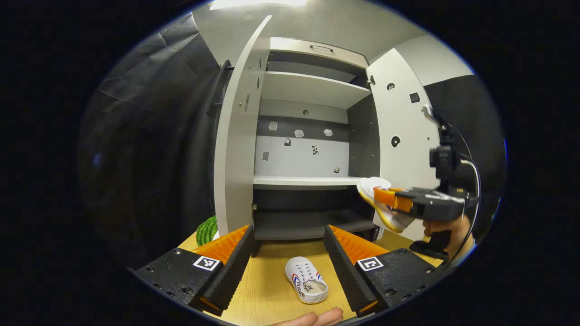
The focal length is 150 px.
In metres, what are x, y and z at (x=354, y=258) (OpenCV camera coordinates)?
(0.047, 0.077, 0.076)

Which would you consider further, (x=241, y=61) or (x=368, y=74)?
(x=368, y=74)

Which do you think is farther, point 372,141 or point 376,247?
point 372,141

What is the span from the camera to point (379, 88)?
16.24 inches

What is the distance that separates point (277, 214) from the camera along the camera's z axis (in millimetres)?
553

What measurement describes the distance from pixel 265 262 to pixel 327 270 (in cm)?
19.4

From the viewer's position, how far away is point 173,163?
52.1 cm

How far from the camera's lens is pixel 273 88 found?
541 millimetres

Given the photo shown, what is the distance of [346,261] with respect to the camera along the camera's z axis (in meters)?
0.072

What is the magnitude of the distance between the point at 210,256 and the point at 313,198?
610 millimetres

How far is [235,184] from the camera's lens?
19.3 centimetres

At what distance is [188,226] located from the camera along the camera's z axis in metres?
0.556

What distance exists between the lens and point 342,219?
19.43 inches

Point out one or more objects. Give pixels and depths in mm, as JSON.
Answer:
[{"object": "watermelon-like toy", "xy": [207, 230], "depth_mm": 393}]

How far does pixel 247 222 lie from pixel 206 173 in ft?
2.173

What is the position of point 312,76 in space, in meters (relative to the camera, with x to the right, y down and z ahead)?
(0.087, -0.378, 0.449)

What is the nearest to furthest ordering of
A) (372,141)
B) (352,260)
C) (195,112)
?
(352,260), (372,141), (195,112)

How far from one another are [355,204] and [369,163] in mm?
221
